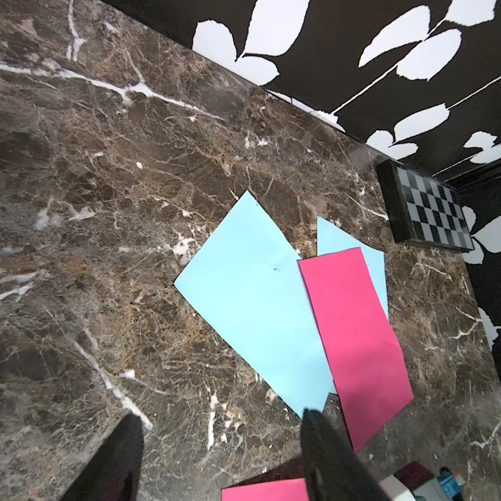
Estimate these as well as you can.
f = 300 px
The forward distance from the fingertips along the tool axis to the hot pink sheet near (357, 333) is 24.1 centimetres.
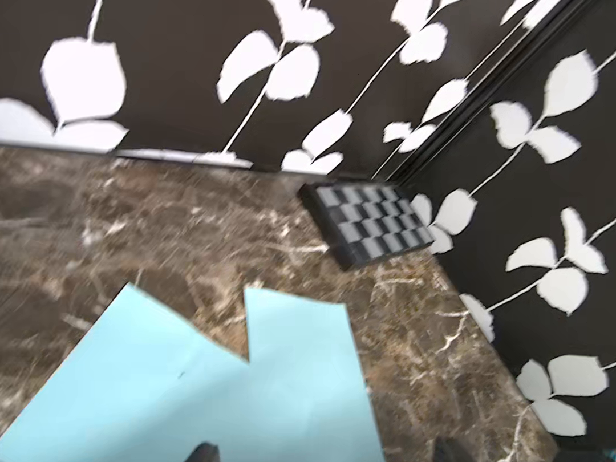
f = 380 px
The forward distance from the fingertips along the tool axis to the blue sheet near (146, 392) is 16.2 centimetres.
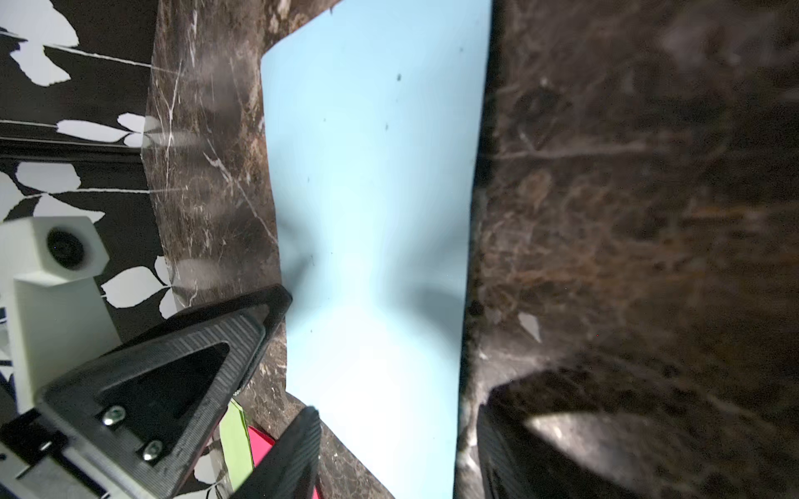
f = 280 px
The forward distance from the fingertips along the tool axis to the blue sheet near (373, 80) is 6.0 centimetres.
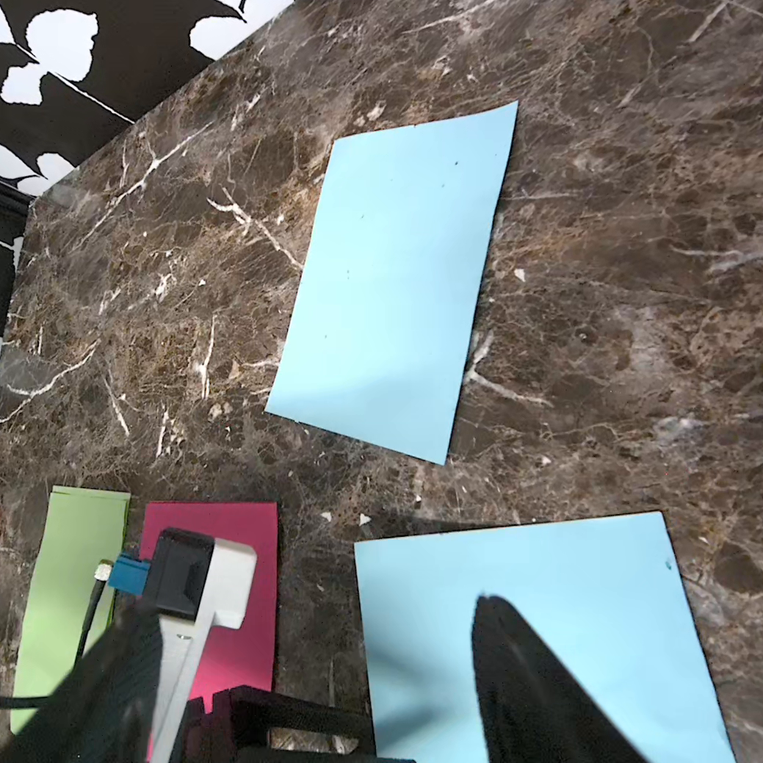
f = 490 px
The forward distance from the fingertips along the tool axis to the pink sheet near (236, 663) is 14.2 centimetres.
